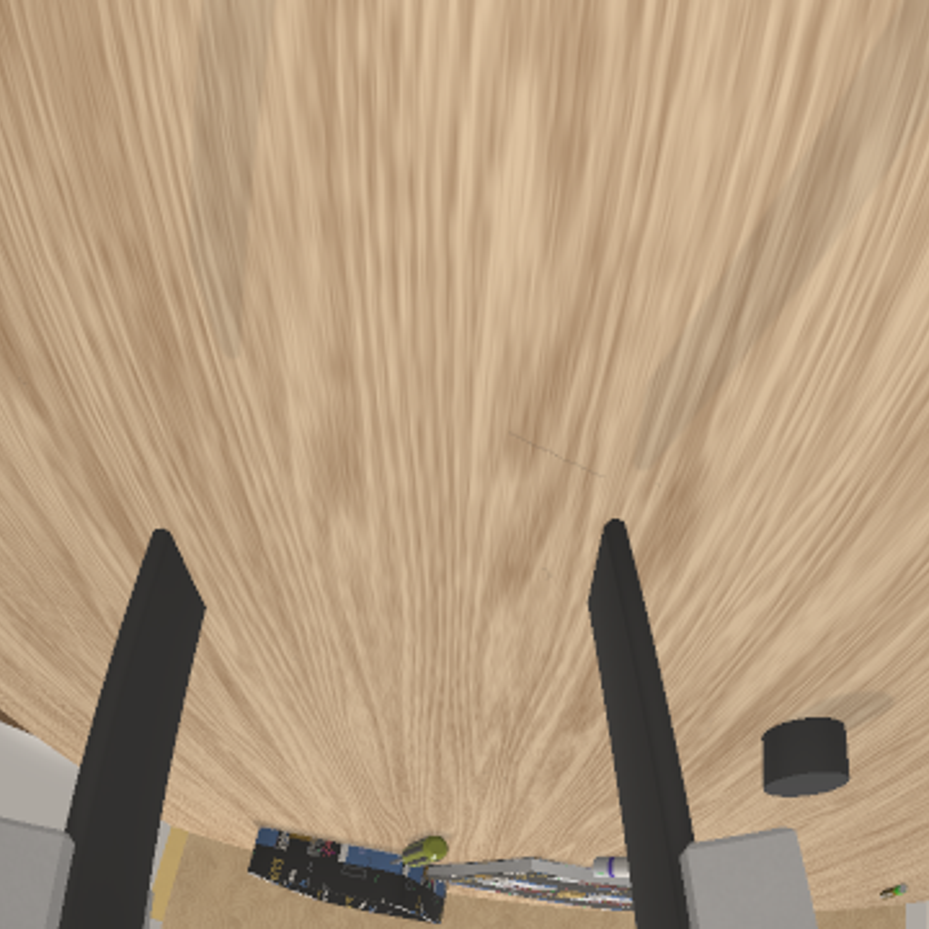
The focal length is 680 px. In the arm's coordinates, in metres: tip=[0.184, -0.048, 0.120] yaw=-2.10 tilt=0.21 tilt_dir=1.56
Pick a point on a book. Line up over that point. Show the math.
Book: pixel (545, 870)
Going straight down, the gripper lands at: (412, 474)
Gap right in the image ≈ 0.067 m
Gap up in the image ≈ -0.407 m
Image right, in the arm's axes = (cos(yaw), sin(yaw)) = (cos(-2.10), sin(-2.10)) = (-0.505, -0.863)
Image up, in the arm's axes = (-sin(yaw), cos(yaw)) = (0.863, -0.505)
Move = gap right × image right + gap up × image up = 0.067 × (-0.505, -0.863) + (-0.407) × (0.863, -0.505) = (-0.385, 0.148) m
Goal = tip + move = (0.184, -0.048) + (-0.385, 0.148) = (-0.201, 0.100) m
Distance to move = √((-0.385)² + 0.148²) = 0.412 m
Lined up before the move (within 0.02 m)? 0.412 ≥ 0.02, so no
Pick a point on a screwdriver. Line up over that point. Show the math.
Screwdriver: pixel (424, 852)
Going straight down, the gripper lands at: (412, 474)
Gap right in the image ≈ -0.014 m
Gap up in the image ≈ -0.358 m
Image right, in the arm's axes = (cos(yaw), sin(yaw)) = (cos(-2.10), sin(-2.10)) = (-0.505, -0.863)
Image up, in the arm's axes = (-sin(yaw), cos(yaw)) = (0.863, -0.505)
Move = gap right × image right + gap up × image up = -0.014 × (-0.505, -0.863) + (-0.358) × (0.863, -0.505) = (-0.302, 0.193) m
Goal = tip + move = (0.184, -0.048) + (-0.302, 0.193) = (-0.118, 0.145) m
Distance to move = √((-0.302)² + 0.193²) = 0.358 m
Lined up before the move (within 0.02 m)? 0.358 ≥ 0.02, so no
